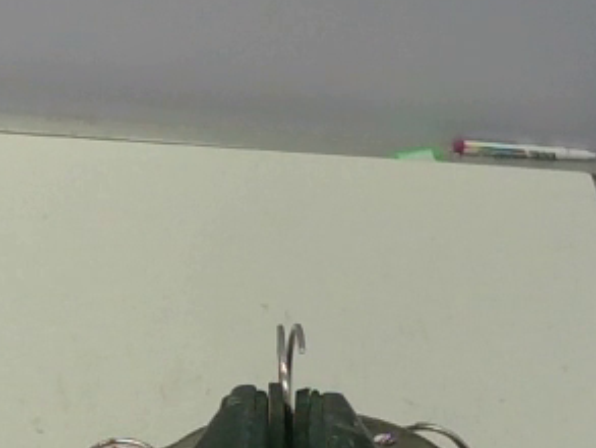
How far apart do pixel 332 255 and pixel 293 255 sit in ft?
0.095

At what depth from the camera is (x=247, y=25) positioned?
27.64 inches

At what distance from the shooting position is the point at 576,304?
0.649 m

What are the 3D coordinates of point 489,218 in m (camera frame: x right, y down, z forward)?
(0.153, -0.003, 0.706)

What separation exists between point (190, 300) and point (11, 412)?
0.143 m

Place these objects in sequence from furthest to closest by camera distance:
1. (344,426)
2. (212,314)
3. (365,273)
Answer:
(365,273) → (212,314) → (344,426)

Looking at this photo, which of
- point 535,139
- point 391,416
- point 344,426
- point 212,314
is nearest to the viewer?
point 344,426

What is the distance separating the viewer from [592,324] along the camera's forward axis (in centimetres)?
63.5

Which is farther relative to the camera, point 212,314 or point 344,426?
point 212,314

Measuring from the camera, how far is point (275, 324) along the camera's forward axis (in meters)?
0.605

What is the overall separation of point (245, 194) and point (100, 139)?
0.139 m

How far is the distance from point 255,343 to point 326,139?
0.241 meters

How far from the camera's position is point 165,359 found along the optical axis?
22.74 inches

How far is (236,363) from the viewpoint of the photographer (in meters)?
0.581

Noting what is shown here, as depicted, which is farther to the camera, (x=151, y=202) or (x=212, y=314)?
(x=151, y=202)

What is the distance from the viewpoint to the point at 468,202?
2.353 feet

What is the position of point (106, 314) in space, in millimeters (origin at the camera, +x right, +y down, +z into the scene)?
(-130, 62, 599)

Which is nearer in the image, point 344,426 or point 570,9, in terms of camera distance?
point 344,426

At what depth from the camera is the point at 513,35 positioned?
70.9 centimetres

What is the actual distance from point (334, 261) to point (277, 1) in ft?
0.667

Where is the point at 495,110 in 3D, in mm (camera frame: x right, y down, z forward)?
(169, -95, 763)

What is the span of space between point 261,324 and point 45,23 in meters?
0.297

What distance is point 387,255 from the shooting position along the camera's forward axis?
0.665 metres
